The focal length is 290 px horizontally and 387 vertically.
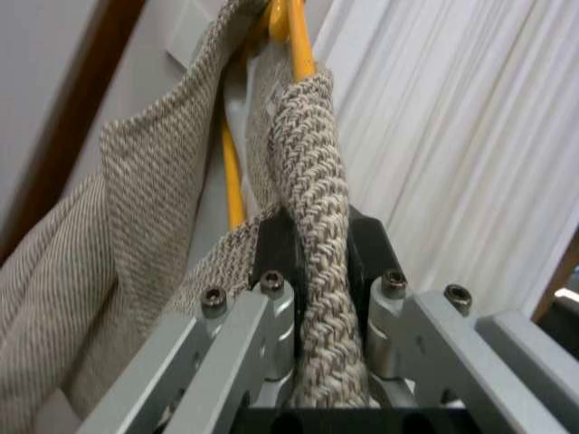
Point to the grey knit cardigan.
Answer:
(135, 235)

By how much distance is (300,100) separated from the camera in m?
0.13

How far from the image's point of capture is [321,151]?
0.401 ft

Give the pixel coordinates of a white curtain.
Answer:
(452, 135)

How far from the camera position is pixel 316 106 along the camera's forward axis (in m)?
0.13

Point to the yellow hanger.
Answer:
(298, 41)
